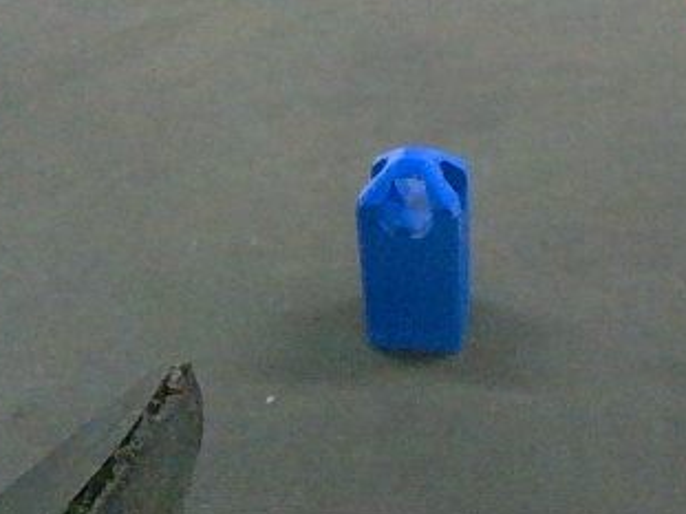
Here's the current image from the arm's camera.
Guess how far the surface at (367, 239) is from the lens.
a: 0.558 m
b: 0.191 m
c: 0.273 m
d: 0.391 m
d: 0.391 m

Please determine how far apart the surface at (446, 437) and the surface at (367, 239) are.
a: 0.138 m
b: 0.092 m
c: 0.061 m
b: 0.092 m

Depth estimate for the surface at (446, 437), please.
a: 0.213 m
b: 0.120 m
c: 0.378 m
d: 0.068 m
c: 0.378 m

Does the surface at (570, 475) sit beyond the 0.56 m mark from the camera?
a: No
b: Yes
a: No

please estimate depth for the surface at (556, 484)
a: 0.191 m
b: 0.352 m
b: 0.352 m

Camera-wise, the surface at (51, 62) or the surface at (283, 347), which is closer?
a: the surface at (283, 347)
b: the surface at (51, 62)
a: the surface at (283, 347)

Tell me the distance between the camera and the surface at (387, 499).
a: 0.774 m
b: 0.355 m
b: 0.355 m

How much distance lies between the surface at (387, 499) and the surface at (283, 347), point to point?
a: 0.107 m
b: 0.061 m
a: 0.107 m

